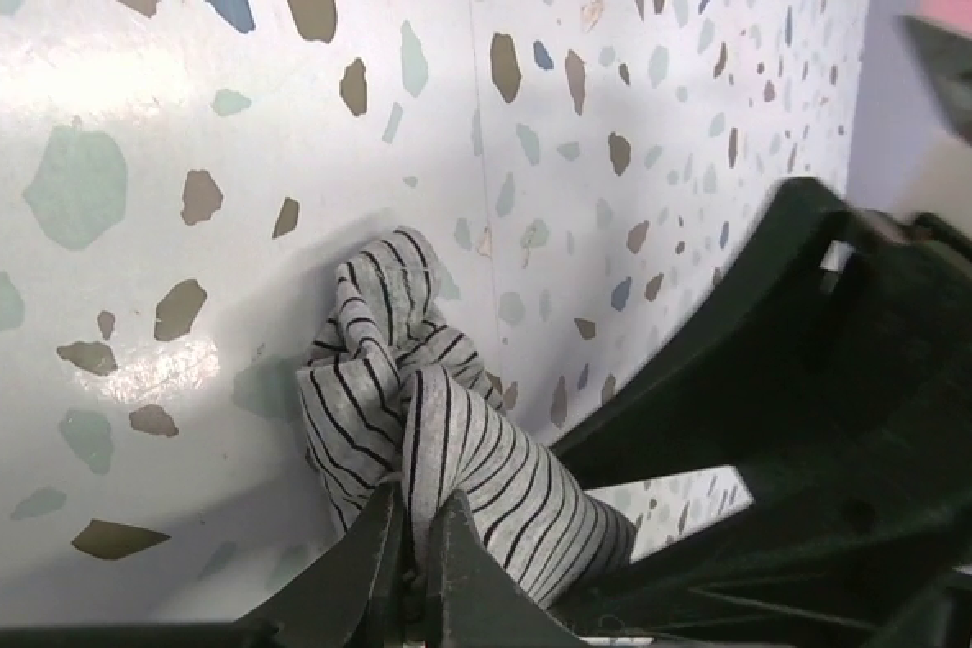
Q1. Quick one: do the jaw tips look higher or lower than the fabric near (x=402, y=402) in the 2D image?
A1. lower

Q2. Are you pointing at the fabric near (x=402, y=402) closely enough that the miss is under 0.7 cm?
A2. no

